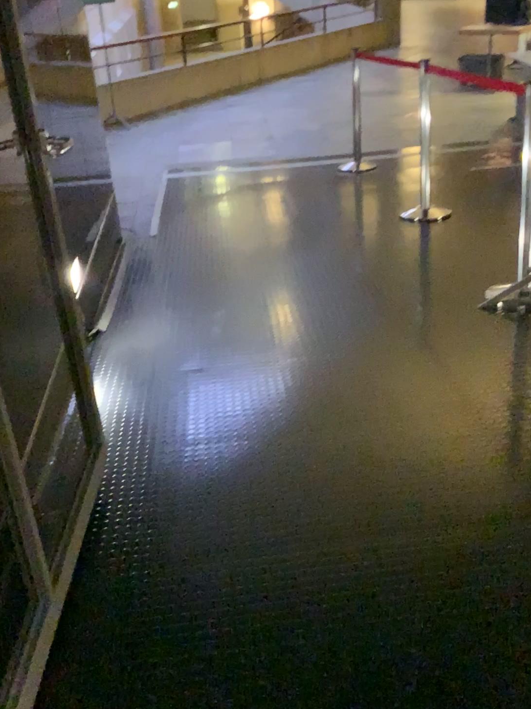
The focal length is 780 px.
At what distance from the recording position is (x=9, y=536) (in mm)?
1731

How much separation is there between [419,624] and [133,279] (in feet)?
9.25

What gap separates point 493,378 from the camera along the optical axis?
9.76ft

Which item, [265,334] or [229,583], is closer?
[229,583]

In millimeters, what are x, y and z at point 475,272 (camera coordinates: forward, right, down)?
(3943, 1073, -422)

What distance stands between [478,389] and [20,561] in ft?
5.91

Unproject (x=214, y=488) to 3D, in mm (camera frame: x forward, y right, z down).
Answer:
(2476, -161, 422)

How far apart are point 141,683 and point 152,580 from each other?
337 mm

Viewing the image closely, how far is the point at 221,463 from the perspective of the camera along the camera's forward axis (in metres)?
2.60

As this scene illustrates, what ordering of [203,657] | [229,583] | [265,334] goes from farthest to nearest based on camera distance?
[265,334]
[229,583]
[203,657]

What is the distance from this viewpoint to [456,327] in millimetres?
3439

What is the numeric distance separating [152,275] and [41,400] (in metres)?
2.34

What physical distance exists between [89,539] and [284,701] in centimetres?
82

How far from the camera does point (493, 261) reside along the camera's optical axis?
404 cm

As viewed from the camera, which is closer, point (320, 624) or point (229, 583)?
point (320, 624)

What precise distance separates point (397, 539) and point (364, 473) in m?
0.34

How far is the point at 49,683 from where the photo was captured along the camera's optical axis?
71.0 inches

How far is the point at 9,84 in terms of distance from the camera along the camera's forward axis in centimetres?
195

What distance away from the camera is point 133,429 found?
2.83m

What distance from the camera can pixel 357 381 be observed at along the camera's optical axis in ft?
9.99

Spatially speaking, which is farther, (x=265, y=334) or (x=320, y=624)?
(x=265, y=334)

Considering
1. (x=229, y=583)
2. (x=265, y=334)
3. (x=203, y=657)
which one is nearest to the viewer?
(x=203, y=657)

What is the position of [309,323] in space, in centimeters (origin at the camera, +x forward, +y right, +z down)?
(359, 21, -14)
